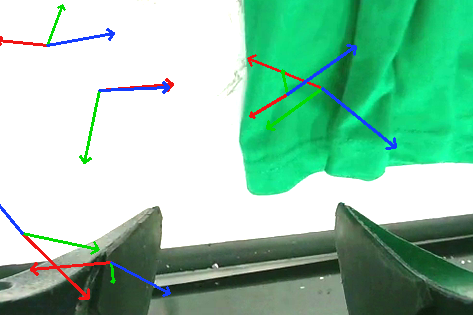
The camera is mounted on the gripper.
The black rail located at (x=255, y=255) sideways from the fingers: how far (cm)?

0.5 cm to the right

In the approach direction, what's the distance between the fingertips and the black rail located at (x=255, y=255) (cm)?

3.4 cm

